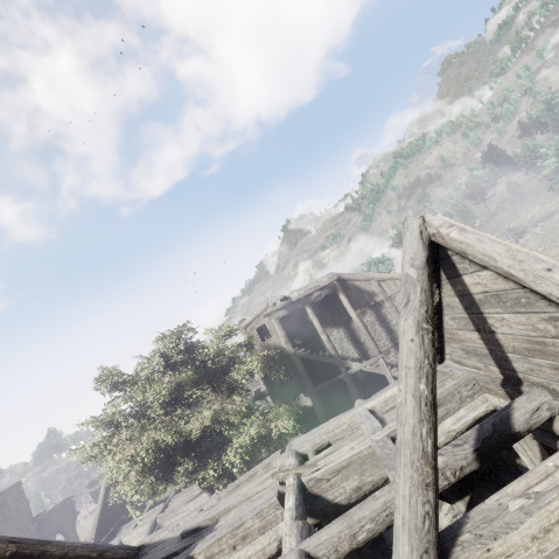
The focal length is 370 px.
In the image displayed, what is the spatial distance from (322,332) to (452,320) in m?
16.3

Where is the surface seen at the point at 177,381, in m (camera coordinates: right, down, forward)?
(-4.35, 4.30, 16.66)

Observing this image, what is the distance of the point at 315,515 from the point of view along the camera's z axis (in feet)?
25.5

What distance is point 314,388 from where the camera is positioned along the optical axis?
77.1 ft

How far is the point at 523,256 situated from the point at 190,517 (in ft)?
33.0

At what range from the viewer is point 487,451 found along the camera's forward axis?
5554 mm

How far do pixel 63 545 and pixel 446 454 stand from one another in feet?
25.4

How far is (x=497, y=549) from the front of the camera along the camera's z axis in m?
3.90

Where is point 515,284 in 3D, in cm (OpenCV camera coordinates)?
(306, 5, 481)

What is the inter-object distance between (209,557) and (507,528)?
19.6 ft

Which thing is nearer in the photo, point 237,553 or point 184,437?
point 237,553

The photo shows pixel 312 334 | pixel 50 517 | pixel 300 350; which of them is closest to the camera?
pixel 300 350

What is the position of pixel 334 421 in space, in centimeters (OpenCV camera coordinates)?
(148, 375, 1035)

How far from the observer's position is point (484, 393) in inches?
308

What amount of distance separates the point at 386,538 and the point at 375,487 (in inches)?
126

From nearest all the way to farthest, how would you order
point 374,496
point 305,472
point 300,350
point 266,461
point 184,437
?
1. point 374,496
2. point 305,472
3. point 266,461
4. point 184,437
5. point 300,350

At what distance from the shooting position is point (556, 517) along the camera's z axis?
3.91 m

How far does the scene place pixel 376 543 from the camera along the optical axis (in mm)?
10109

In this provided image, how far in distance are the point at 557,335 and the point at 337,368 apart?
21.6 meters

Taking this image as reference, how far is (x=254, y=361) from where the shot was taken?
715 inches

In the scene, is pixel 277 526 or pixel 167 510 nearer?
pixel 277 526

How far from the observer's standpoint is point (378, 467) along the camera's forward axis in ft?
25.5

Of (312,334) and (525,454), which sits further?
(312,334)
